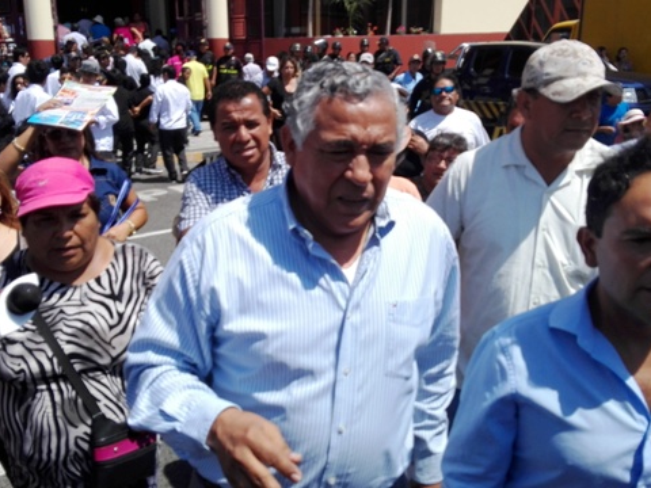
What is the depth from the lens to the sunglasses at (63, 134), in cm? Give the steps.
Edge pixels: (45, 134), (81, 134)
Real size across the view ≈ 14.2 cm
Size in pixels = 81 − 45 = 36 px
Focal length ≈ 620 px
Distance = focal length × real size ÷ size in pixels = 620 × 14.2 ÷ 36 = 244.6 cm
